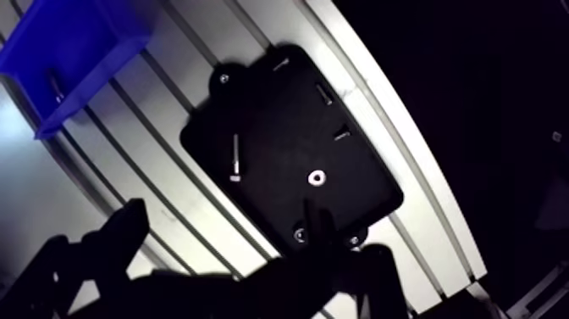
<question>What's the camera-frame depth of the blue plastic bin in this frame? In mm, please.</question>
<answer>292 mm</answer>
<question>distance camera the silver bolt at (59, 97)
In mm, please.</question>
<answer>301 mm</answer>
